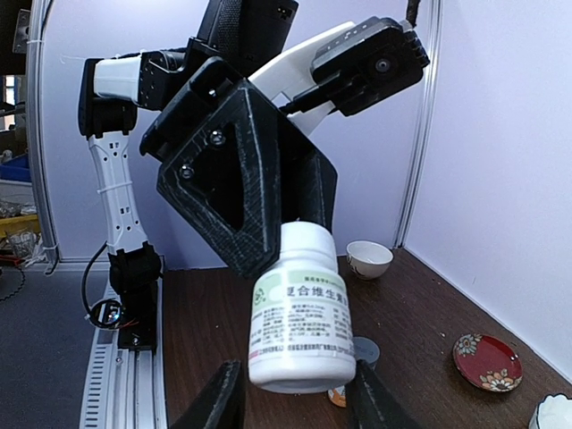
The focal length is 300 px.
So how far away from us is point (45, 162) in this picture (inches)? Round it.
about 21 in
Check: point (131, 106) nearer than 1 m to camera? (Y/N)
Y
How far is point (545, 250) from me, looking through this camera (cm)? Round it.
about 49 cm
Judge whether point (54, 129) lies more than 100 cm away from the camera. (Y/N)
N
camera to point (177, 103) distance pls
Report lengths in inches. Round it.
about 5 in
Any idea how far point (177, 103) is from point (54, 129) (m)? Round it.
about 0.61 m
